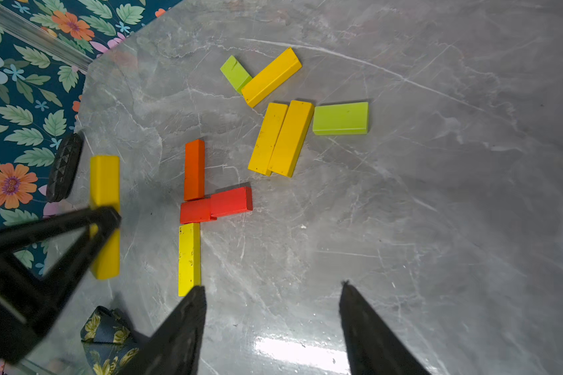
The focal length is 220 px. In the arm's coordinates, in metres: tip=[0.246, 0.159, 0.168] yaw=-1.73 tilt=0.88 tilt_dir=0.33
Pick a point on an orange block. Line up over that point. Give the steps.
Orange block: at (194, 169)
Spot straight below the gripper: (342, 266)
Offset right in the picture ≈ -0.205 m
Offset up in the picture ≈ 0.121 m
Picture right, in the arm's axes = (cos(yaw), sin(yaw)) = (cos(-1.73), sin(-1.73)) = (-0.159, -0.987)
Picture up, in the arm's axes = (-sin(yaw), cos(yaw)) = (0.987, -0.159)
Move = offset right * picture right + offset up * picture up = -0.205 * (-0.159, -0.987) + 0.121 * (0.987, -0.159) = (0.152, 0.183) m
Target = tip + move = (0.246, 0.159) + (0.152, 0.183) = (0.398, 0.342) m
Length of the move = sqrt(0.152^2 + 0.183^2) = 0.238 m
Lined up to begin with (within 0.02 m)? 0.238 >= 0.02, so no
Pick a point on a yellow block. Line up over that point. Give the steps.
Yellow block: at (189, 257)
Spot straight below the gripper: (342, 266)
Offset right in the picture ≈ -0.203 m
Offset up in the picture ≈ 0.002 m
Picture right, in the arm's axes = (cos(yaw), sin(yaw)) = (cos(-1.73), sin(-1.73)) = (-0.159, -0.987)
Picture up, in the arm's axes = (-sin(yaw), cos(yaw)) = (0.987, -0.159)
Move = offset right * picture right + offset up * picture up = -0.203 * (-0.159, -0.987) + 0.002 * (0.987, -0.159) = (0.034, 0.200) m
Target = tip + move = (0.246, 0.159) + (0.034, 0.200) = (0.280, 0.359) m
Length of the move = sqrt(0.034^2 + 0.200^2) = 0.203 m
Lined up to begin with (within 0.02 m)? 0.203 >= 0.02, so no
